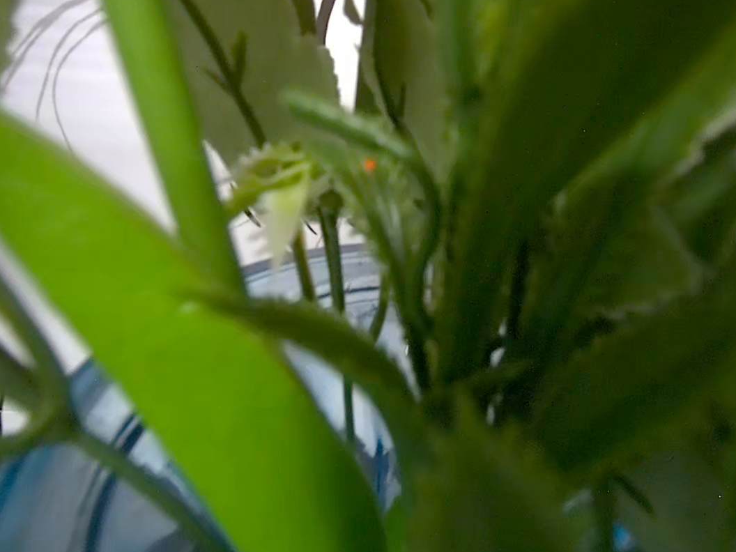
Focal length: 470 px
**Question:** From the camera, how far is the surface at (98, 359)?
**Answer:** 5.9 cm

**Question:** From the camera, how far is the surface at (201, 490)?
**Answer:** 6.3 cm

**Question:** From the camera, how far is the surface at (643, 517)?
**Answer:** 8.4 cm

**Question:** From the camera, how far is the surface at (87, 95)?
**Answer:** 28.8 cm

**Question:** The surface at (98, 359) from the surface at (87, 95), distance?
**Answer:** 28.1 cm

